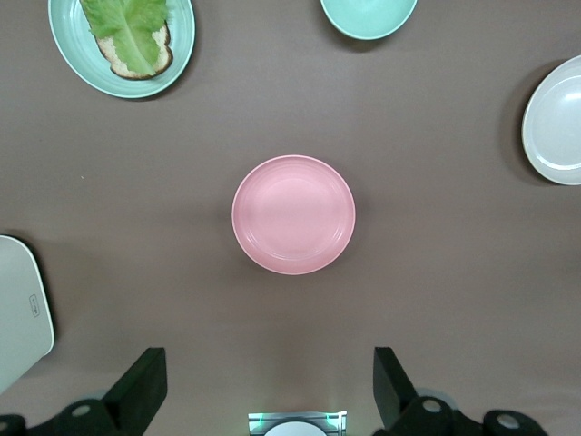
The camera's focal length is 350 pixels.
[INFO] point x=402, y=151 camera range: 564 millimeters
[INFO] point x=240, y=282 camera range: 618 millimeters
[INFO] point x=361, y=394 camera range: 685 millimeters
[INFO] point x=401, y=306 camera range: 636 millimeters
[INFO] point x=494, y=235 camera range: 604 millimeters
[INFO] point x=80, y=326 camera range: 635 millimeters
